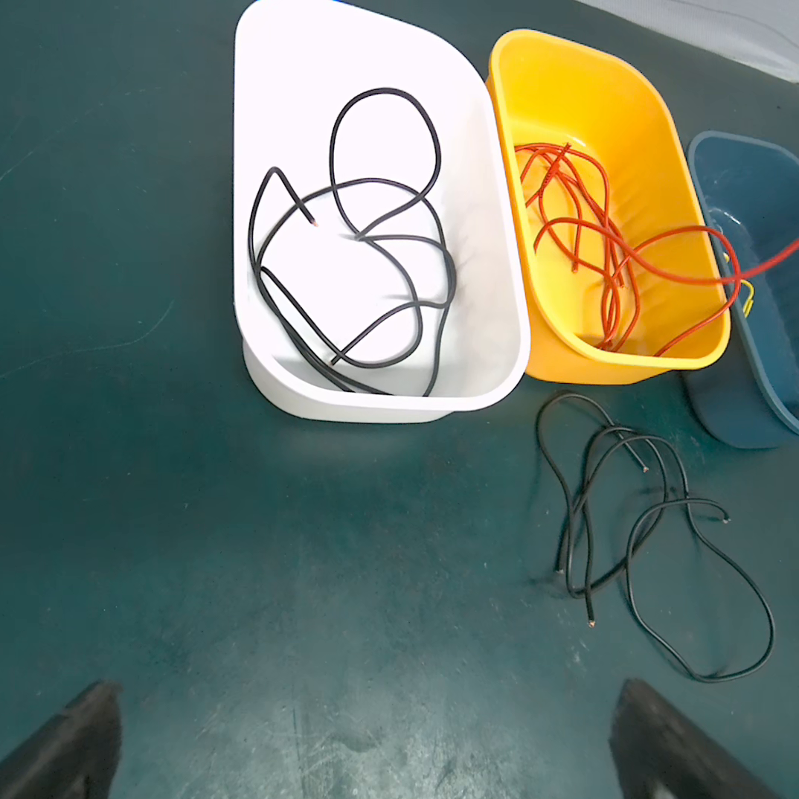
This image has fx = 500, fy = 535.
The white bin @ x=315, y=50 sits 0.361 metres from the gripper's fingertips.
